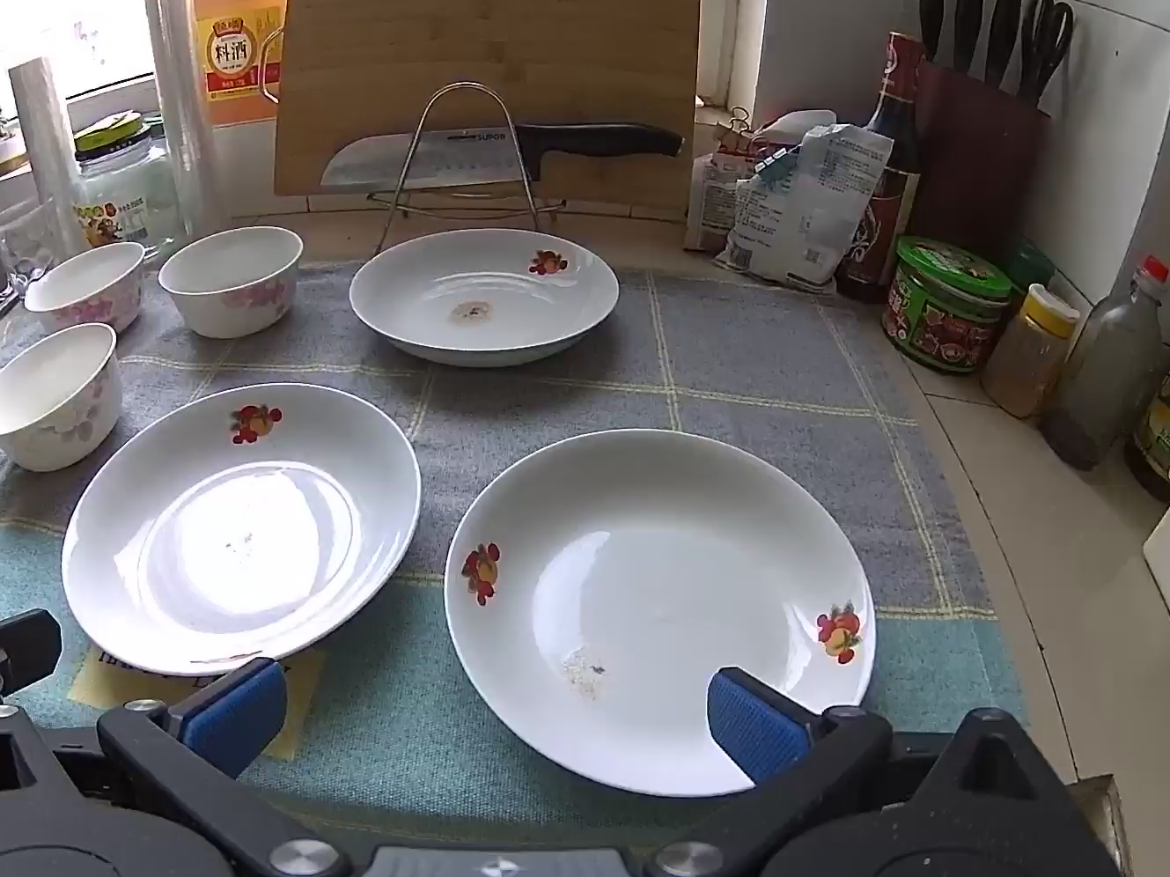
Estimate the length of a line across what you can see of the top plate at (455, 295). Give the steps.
True size: about 17.7 cm
Edge pixels: (350, 297), (617, 297)
Size in the image = 617 - 350 = 267 px
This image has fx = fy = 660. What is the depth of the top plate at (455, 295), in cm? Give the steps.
Distance from the camera = focal length * true size / size in the image = 660 * 17.7 / 267 = 43.8 cm
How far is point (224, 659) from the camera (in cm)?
24.6
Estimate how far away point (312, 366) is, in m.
0.408
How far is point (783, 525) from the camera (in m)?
0.285
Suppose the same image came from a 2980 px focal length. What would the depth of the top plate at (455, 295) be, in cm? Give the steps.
Distance from the camera = focal length * true size / size in the image = 2980 * 17.7 / 267 = 197.6 cm
